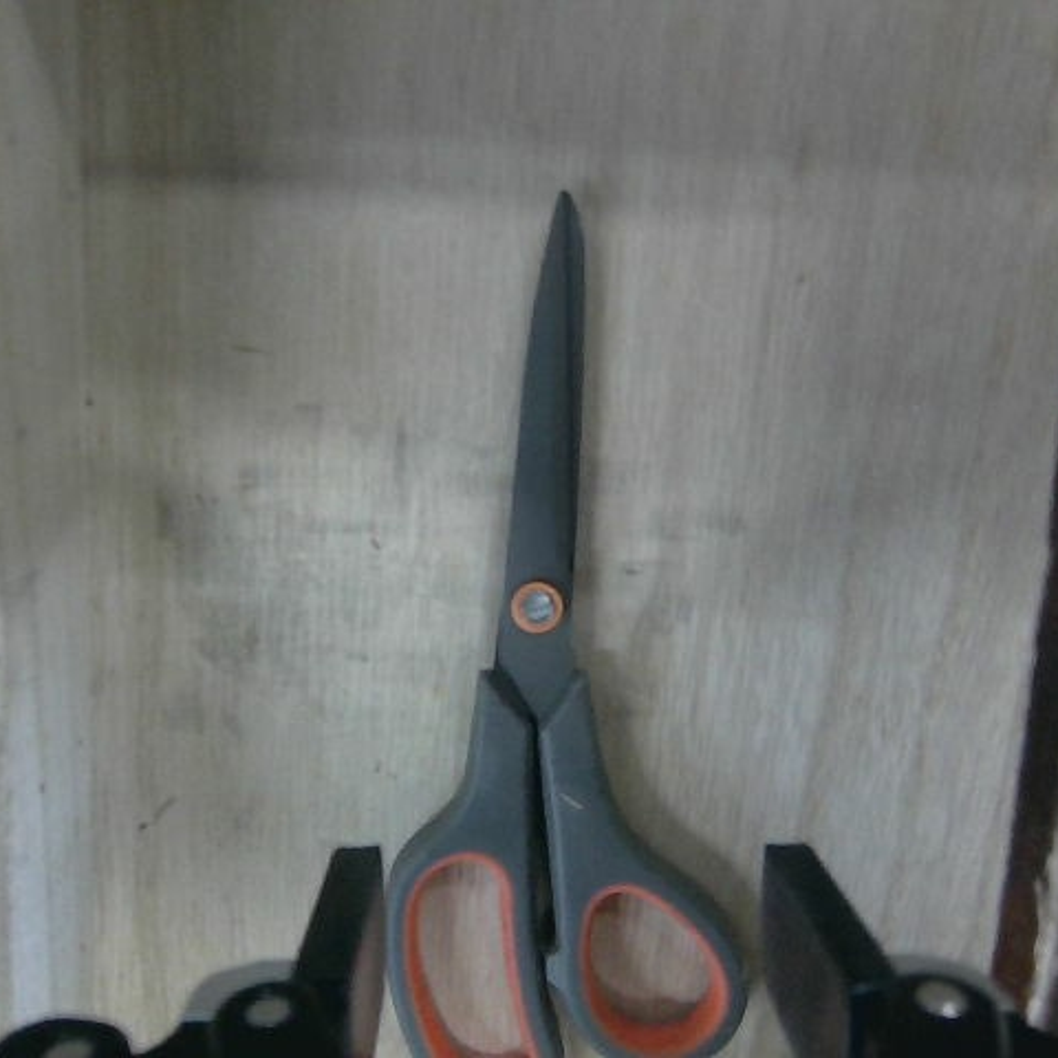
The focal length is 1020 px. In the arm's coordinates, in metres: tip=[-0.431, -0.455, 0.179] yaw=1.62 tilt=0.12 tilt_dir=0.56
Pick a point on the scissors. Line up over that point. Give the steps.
Scissors: pixel (532, 816)
Spot straight below the gripper: (534, 752)
Offset right in the image ≈ -0.001 m
Offset up in the image ≈ -0.014 m
Image right, in the arm's axes = (cos(yaw), sin(yaw)) = (cos(1.62), sin(1.62)) = (-0.049, 0.999)
Image up, in the arm's axes = (-sin(yaw), cos(yaw)) = (-0.999, -0.049)
Move = offset right × image right + offset up × image up = -0.001 × (-0.049, 0.999) + (-0.014) × (-0.999, -0.049) = (0.014, 0.000) m
Goal = tip + move = (-0.431, -0.455) + (0.014, 0.000) = (-0.417, -0.455) m
Length of the move = √(0.014² + 0.000²) = 0.014 m
Already lined up (within 0.02 m)? 0.014 < 0.02, so yes
